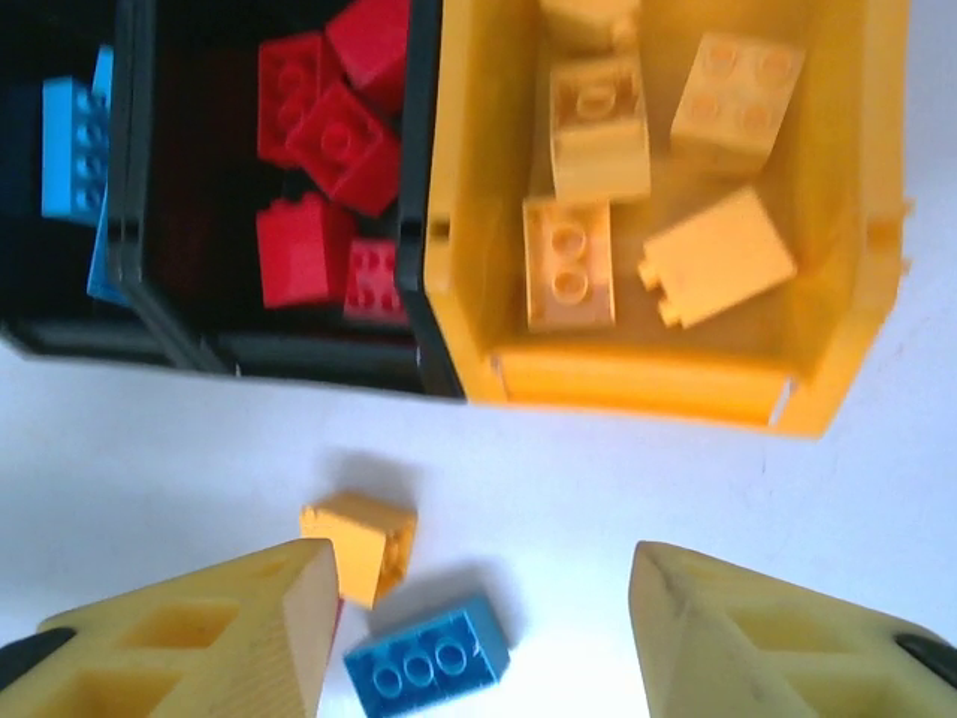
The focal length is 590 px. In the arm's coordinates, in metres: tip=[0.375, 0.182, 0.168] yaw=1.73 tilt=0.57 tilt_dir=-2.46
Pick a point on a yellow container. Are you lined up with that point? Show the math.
Yellow container: at (772, 365)
Going straight down, the gripper lands at: (595, 449)
Error right in the image: about 0.059 m
Error up in the image: about 0.034 m
Image right, in the arm's axes = (cos(yaw), sin(yaw)) = (cos(1.73), sin(1.73)) = (-0.159, 0.987)
Image up, in the arm's axes = (-sin(yaw), cos(yaw)) = (-0.987, -0.159)
Move = error right * image right + error up * image up = 0.059 * (-0.159, 0.987) + 0.034 * (-0.987, -0.159) = (-0.043, 0.053) m
Goal = tip + move = (0.375, 0.182) + (-0.043, 0.053) = (0.332, 0.235) m
Distance to move = sqrt((-0.043)^2 + 0.053^2) = 0.068 m
Lined up (within 0.02 m)? 0.068 >= 0.02, so no
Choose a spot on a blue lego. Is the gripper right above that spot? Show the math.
Blue lego: at (446, 657)
Going straight down, the gripper lands at: (595, 449)
Error right in the image: about -0.057 m
Error up in the image: about -0.085 m
Image right, in the arm's axes = (cos(yaw), sin(yaw)) = (cos(1.73), sin(1.73)) = (-0.159, 0.987)
Image up, in the arm's axes = (-sin(yaw), cos(yaw)) = (-0.987, -0.159)
Move = error right * image right + error up * image up = -0.057 * (-0.159, 0.987) + (-0.085) * (-0.987, -0.159) = (0.093, -0.043) m
Goal = tip + move = (0.375, 0.182) + (0.093, -0.043) = (0.468, 0.139) m
Distance to move = sqrt(0.093^2 + (-0.043)^2) = 0.102 m
Lined up (within 0.02 m)? 0.102 >= 0.02, so no
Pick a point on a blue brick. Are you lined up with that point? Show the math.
Blue brick: at (75, 112)
Going straight down, the gripper lands at: (595, 449)
Error right in the image: about -0.245 m
Error up in the image: about 0.157 m
Image right, in the arm's axes = (cos(yaw), sin(yaw)) = (cos(1.73), sin(1.73)) = (-0.159, 0.987)
Image up, in the arm's axes = (-sin(yaw), cos(yaw)) = (-0.987, -0.159)
Move = error right * image right + error up * image up = -0.245 * (-0.159, 0.987) + 0.157 * (-0.987, -0.159) = (-0.116, -0.267) m
Goal = tip + move = (0.375, 0.182) + (-0.116, -0.267) = (0.259, -0.085) m
Distance to move = sqrt((-0.116)^2 + (-0.267)^2) = 0.291 m
Lined up (within 0.02 m)? 0.291 >= 0.02, so no
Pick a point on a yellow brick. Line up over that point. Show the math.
Yellow brick: at (370, 531)
Going straight down, the gripper lands at: (595, 449)
Error right in the image: about -0.085 m
Error up in the image: about -0.033 m
Image right, in the arm's axes = (cos(yaw), sin(yaw)) = (cos(1.73), sin(1.73)) = (-0.159, 0.987)
Image up, in the arm's axes = (-sin(yaw), cos(yaw)) = (-0.987, -0.159)
Move = error right * image right + error up * image up = -0.085 * (-0.159, 0.987) + (-0.033) * (-0.987, -0.159) = (0.046, -0.079) m
Goal = tip + move = (0.375, 0.182) + (0.046, -0.079) = (0.421, 0.103) m
Distance to move = sqrt(0.046^2 + (-0.079)^2) = 0.091 m
Lined up before the move (within 0.02 m)? 0.091 >= 0.02, so no
